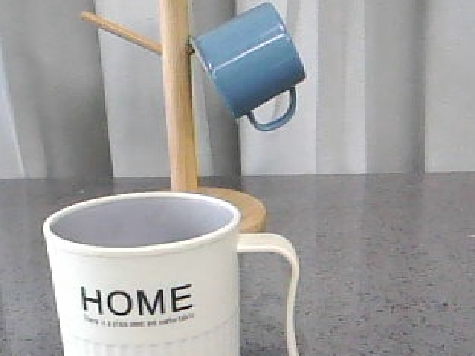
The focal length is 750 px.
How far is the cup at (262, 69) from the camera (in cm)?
56.7
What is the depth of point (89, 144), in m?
0.775
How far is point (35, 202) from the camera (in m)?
0.683
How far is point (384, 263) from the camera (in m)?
0.524
